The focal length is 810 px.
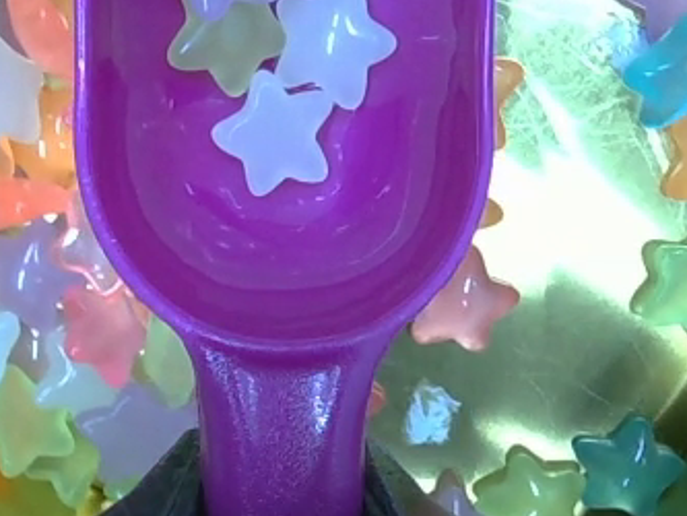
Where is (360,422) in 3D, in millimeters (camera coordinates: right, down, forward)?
(2, 22, 105)

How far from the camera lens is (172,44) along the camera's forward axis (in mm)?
115

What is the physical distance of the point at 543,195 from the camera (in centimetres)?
15.6

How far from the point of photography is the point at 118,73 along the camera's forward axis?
4.38 inches

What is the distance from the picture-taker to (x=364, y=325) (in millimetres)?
103

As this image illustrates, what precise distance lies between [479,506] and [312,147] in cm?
8.6

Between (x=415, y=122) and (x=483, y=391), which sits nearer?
(x=415, y=122)

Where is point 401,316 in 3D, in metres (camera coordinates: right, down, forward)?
(0.007, 0.008, 0.105)

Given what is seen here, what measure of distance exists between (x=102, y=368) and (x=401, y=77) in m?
0.082

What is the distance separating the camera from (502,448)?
0.165 m

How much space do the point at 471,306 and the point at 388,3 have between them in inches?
2.33

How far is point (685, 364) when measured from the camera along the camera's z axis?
0.161 metres

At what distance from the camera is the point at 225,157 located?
0.386 ft

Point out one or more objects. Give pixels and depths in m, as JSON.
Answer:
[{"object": "purple scoop", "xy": [285, 267], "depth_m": 0.112}]

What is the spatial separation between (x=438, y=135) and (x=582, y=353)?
6.7cm

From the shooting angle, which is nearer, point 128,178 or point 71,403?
point 128,178

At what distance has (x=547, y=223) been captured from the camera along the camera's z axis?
15.7 centimetres
